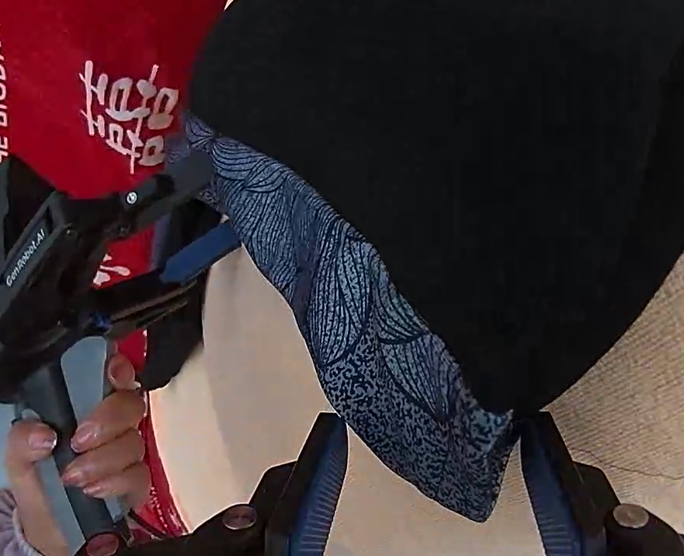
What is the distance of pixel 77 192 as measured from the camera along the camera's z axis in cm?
66.6

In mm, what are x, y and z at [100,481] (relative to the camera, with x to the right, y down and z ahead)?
(-139, 108, 225)

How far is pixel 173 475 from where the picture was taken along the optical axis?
717mm

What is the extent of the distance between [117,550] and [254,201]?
174mm

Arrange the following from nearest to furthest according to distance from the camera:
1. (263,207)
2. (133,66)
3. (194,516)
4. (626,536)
(626,536) → (263,207) → (133,66) → (194,516)

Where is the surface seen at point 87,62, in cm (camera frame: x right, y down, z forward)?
(-30.2, -24.4, 45.3)

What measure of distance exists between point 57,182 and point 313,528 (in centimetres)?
74.9

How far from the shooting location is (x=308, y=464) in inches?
3.92

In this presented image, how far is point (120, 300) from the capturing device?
0.916 feet

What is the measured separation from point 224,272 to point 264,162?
0.156 meters

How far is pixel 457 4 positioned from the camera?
118 mm

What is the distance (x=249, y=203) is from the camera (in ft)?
0.747

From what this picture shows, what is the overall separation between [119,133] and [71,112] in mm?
82

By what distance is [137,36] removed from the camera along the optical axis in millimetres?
434

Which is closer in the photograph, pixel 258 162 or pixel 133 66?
pixel 258 162

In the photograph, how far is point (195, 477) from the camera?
57.7 centimetres

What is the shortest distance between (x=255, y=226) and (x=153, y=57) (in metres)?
0.366

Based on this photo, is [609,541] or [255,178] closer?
[609,541]

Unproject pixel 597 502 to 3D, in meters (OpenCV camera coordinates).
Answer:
(0.048, 0.044, 0.076)

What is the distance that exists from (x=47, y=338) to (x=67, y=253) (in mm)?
53

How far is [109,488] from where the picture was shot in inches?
8.85

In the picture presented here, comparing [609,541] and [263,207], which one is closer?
[609,541]

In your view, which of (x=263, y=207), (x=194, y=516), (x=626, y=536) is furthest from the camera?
(x=194, y=516)
